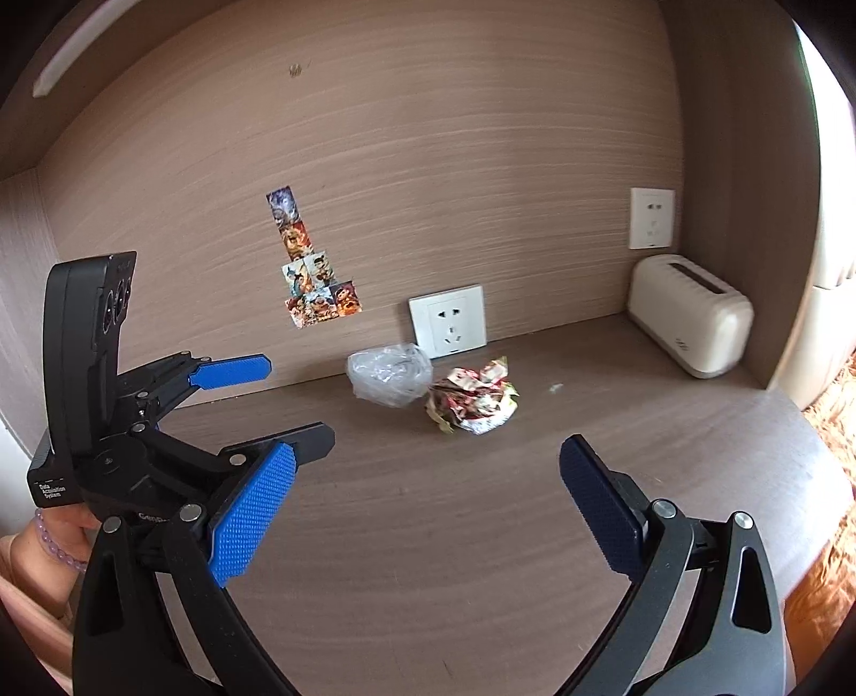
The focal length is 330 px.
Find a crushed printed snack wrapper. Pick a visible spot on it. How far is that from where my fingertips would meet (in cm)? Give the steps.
Where the fingertips would meet: at (429, 442), depth ≈ 12.9 cm
Crushed printed snack wrapper: at (471, 400), depth ≈ 28.2 cm
Forward = object depth - fingertip depth = 28.2 - 12.9 = 15.3 cm
Right of the fingertips ≈ 3.7 cm
Down from the fingertips ≈ 0.5 cm
Straight-line distance = √(forward² + right² + down²) = √(15.3² + 3.7² + 0.5²) = 15.7 cm
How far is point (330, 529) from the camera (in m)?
0.241
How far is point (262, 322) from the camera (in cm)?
36.1
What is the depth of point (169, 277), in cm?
30.3
